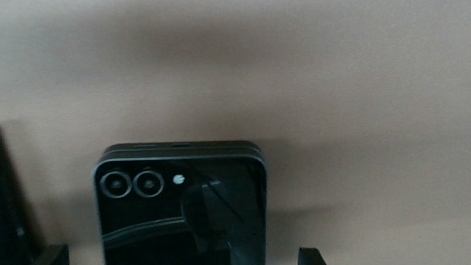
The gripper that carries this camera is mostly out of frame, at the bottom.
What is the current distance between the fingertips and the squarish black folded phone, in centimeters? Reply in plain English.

1.2cm, roughly.

